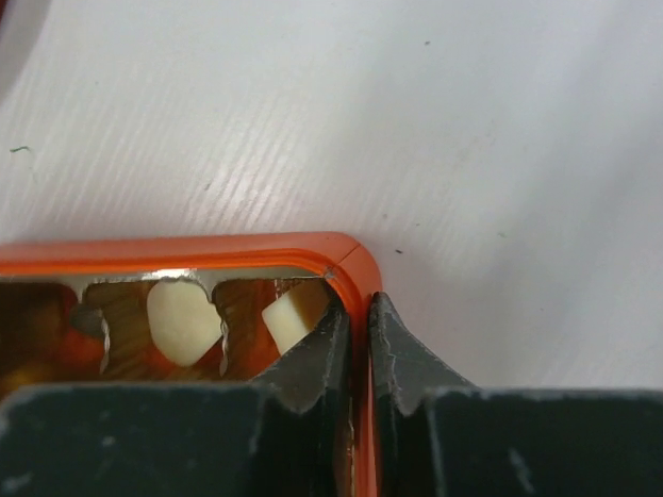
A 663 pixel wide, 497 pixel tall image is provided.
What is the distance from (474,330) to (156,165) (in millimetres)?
144

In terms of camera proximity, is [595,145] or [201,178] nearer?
[595,145]

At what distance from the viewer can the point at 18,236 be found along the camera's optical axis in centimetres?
21.1

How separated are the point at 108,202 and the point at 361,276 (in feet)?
0.407

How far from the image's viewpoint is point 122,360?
171 millimetres

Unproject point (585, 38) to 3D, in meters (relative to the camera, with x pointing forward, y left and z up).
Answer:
(0.153, -0.089, 0.073)

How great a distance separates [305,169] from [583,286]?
4.48 inches

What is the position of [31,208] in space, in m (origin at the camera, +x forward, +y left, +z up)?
(0.208, 0.130, 0.018)

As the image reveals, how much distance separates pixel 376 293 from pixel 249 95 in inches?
3.72

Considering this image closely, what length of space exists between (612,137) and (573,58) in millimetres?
31

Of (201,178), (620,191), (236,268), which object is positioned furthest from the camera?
(201,178)

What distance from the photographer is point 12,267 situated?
0.140 metres

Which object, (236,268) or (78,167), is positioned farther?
(78,167)

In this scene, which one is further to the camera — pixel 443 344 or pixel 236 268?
pixel 443 344

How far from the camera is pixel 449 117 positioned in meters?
0.166

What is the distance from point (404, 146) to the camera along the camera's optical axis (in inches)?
6.74

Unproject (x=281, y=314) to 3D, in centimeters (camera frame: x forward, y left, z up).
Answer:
(15.1, 1.6, -2.1)

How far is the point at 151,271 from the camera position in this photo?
13.1 cm

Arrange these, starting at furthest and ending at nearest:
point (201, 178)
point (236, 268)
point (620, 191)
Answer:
point (201, 178) > point (620, 191) > point (236, 268)

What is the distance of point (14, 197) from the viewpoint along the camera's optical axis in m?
0.209

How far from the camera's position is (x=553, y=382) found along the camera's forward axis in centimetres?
17.0

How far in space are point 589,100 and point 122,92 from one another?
179 millimetres

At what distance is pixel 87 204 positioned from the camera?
0.663 feet
